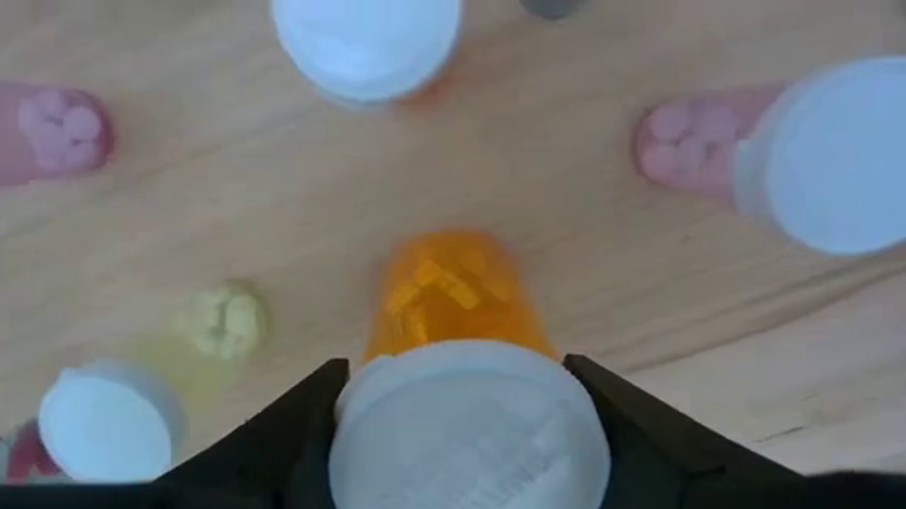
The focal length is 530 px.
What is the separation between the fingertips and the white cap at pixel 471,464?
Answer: Approximately 3.0 centimeters.
